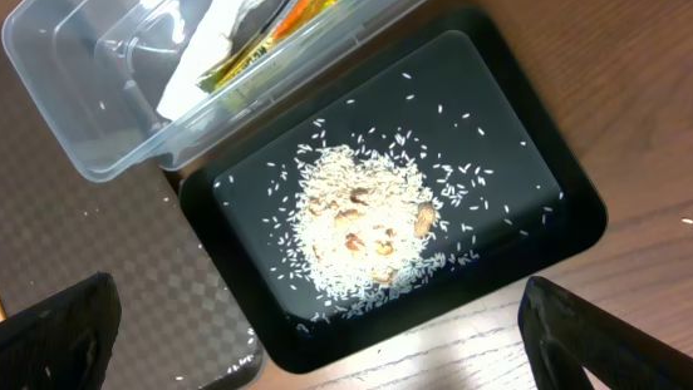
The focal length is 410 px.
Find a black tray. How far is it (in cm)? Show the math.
Location: (452, 68)
Opposite edges: (236, 298), (545, 112)
Size in the image = √((545 - 236)² + (298 - 112)²) = 361 px
True size ≈ 28.4 cm
Distance from the camera = focal length · true size / size in the image = 410 · 28.4 / 361 = 32.3 cm
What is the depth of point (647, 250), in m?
0.289
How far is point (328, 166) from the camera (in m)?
0.337
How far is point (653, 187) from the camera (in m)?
0.283
